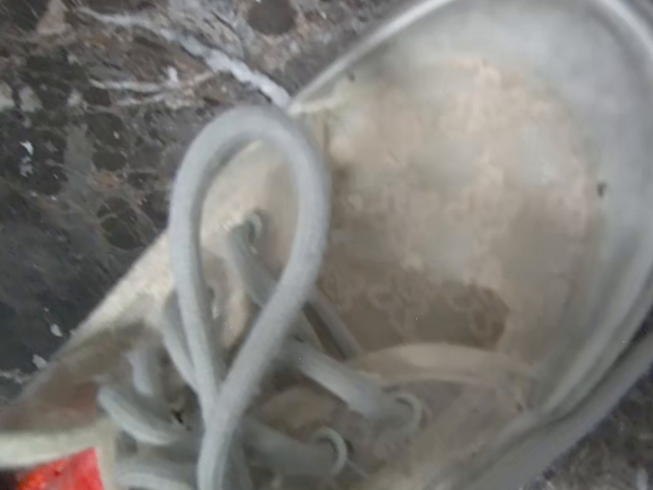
The z-distance from the camera to pixel x=30, y=321 is 7.1 inches.
Measured from the camera, pixel x=197, y=17 is 6.7 inches away.
In the comparison between pixel x=624, y=402 and pixel x=26, y=288, the closer to the camera is pixel x=624, y=402.
Pixel x=144, y=3 lies at roughly 6.9 inches from the camera.
The distance of pixel x=26, y=288 from pixel x=30, y=321 is about 0.5 inches.
Pixel x=139, y=57 is at a depth of 6.9 inches.
The distance from the camera to pixel x=241, y=63 is 6.5 inches.
